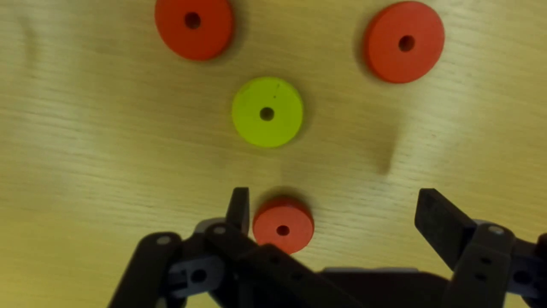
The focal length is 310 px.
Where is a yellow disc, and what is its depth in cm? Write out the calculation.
Pixel: (266, 107)
Edges: (232, 112), (302, 112)
Apparent span = 302 - 232 = 70 px
Real span ≈ 3.6 cm
Distance from the camera = focal length * real span / apparent span = 310 * 3.6 / 70 = 15.9 cm
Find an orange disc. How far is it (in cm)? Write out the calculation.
Pixel: (403, 42)
Edges: (375, 16), (432, 67)
Apparent span = sqrt((432 - 375)^2 + (67 - 16)^2) = 76 px
Real span ≈ 3.7 cm
Distance from the camera = focal length * real span / apparent span = 310 * 3.7 / 76 = 15.1 cm
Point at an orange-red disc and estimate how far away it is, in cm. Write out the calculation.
Pixel: (283, 220)
Edges: (256, 214), (312, 233)
Apparent span = sqrt((312 - 256)^2 + (233 - 214)^2) = 59 px
Real span ≈ 3.6 cm
Distance from the camera = focal length * real span / apparent span = 310 * 3.6 / 59 = 18.9 cm
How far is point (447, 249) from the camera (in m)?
0.13
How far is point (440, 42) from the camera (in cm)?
14.6
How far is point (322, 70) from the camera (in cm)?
16.1
